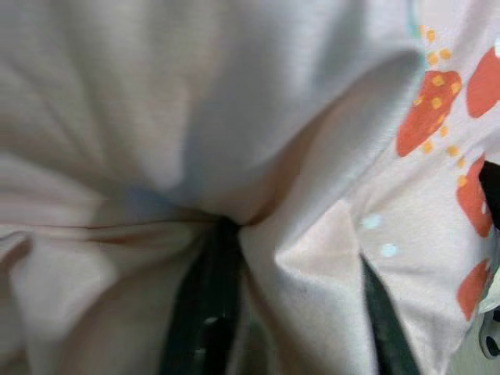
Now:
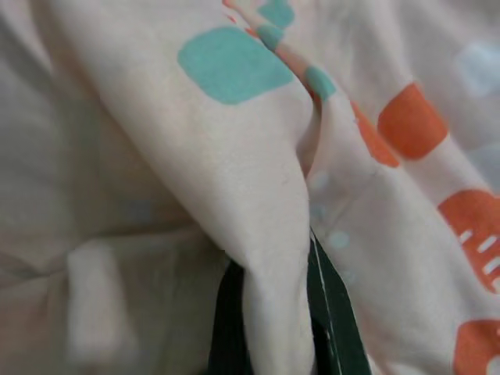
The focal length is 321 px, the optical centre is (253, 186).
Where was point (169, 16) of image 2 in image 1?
out of view
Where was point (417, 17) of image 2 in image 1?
out of view
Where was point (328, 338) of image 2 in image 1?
on the gripper
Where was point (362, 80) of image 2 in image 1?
out of view
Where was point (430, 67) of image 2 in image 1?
out of view
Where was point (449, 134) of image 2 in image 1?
out of view
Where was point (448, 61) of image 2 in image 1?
out of view
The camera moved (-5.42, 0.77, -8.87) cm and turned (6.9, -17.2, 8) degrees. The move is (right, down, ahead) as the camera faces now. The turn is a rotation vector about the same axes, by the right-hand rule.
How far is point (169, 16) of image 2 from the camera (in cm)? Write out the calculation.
In image 1: out of view, so can't triangulate
Depth: about 7.5 cm
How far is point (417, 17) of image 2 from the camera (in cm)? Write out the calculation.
In image 1: out of view, so can't triangulate
Depth: about 10.6 cm
